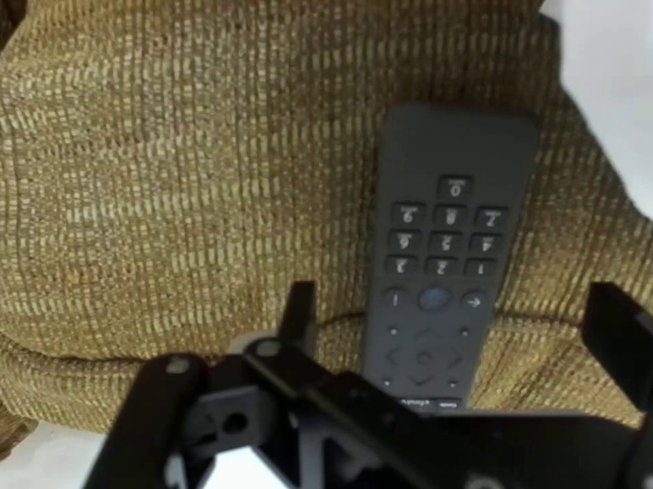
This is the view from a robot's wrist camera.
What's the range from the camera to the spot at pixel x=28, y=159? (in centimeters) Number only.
17.8
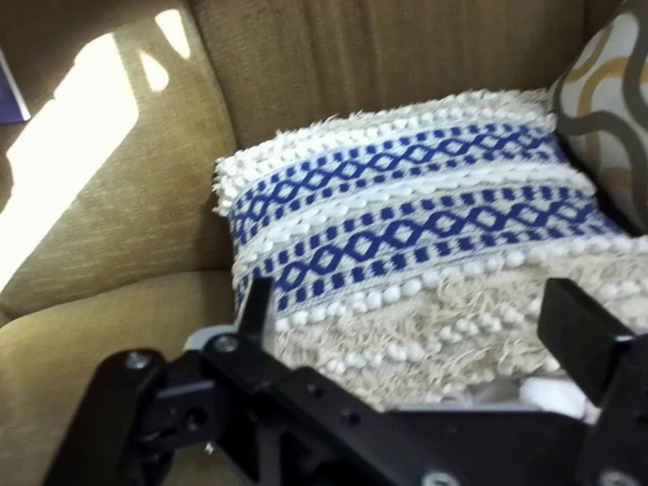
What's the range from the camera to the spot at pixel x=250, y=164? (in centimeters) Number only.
70.7
